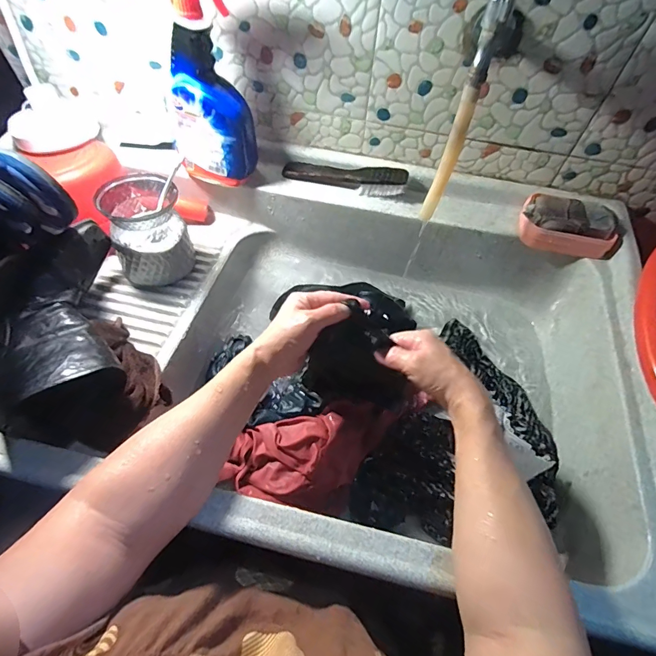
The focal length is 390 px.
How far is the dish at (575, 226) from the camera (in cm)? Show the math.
Edges: (518, 216), (619, 237)
True span parallel to the image plane ≈ 15.2 cm
Span in the image = √((619 - 518)² + (237 - 216)²) = 103 px
Distance from the camera = focal length · true span / span in the image = 390 · 15.2 / 103 = 57.6 cm
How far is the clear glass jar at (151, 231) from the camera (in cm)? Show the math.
Edges: (127, 175), (172, 284)
True span parallel to the image plane ≈ 17.0 cm
Span in the image = √((172 - 127)² + (284 - 175)²) = 118 px
Distance from the camera = focal length · true span / span in the image = 390 · 17.0 / 118 = 56.2 cm
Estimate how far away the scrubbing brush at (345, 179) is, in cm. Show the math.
Edges: (281, 175), (407, 182)
True span parallel to the image plane ≈ 20.2 cm
Span in the image = √((407 - 281)² + (182 - 175)²) = 126 px
Distance from the camera = focal length · true span / span in the image = 390 · 20.2 / 126 = 62.5 cm
